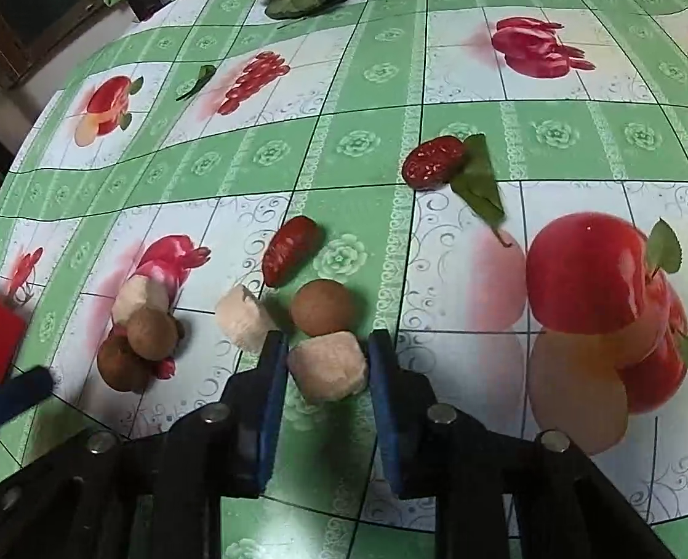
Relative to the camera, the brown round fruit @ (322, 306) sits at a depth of 0.129 m.
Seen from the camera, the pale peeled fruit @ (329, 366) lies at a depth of 0.114 m.
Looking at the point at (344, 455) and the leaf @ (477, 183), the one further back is the leaf @ (477, 183).
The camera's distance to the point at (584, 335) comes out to 0.109 m.
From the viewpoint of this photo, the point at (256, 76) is 0.264 m away.
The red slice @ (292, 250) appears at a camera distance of 0.150 m.
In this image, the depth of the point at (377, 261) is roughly 0.148 m.
